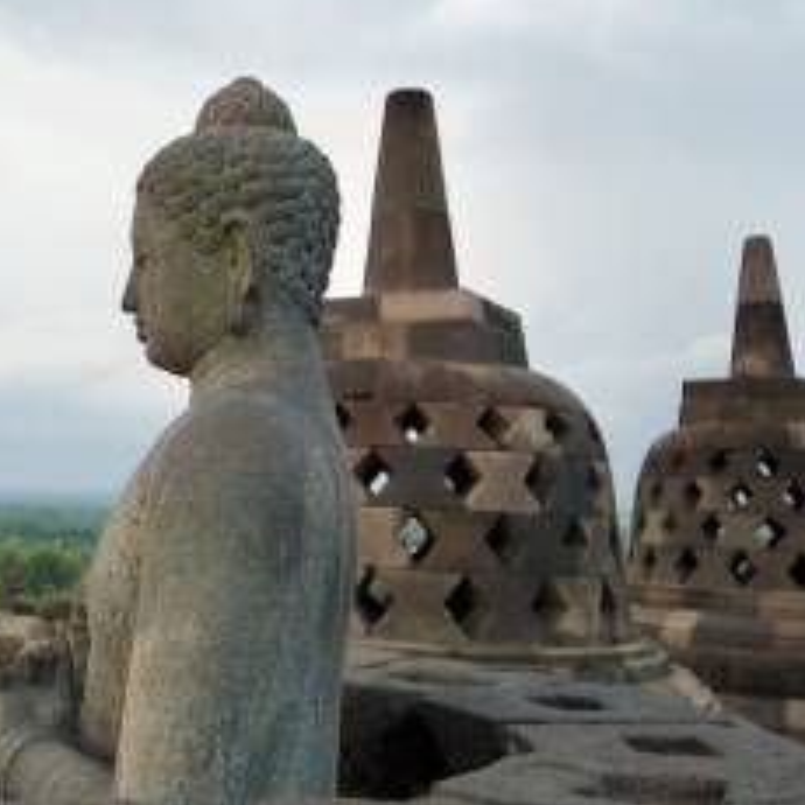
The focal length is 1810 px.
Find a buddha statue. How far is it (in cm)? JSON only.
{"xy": [208, 505], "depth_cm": 213.8}
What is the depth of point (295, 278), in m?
2.526
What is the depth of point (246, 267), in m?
2.498
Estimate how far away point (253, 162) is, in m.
2.517
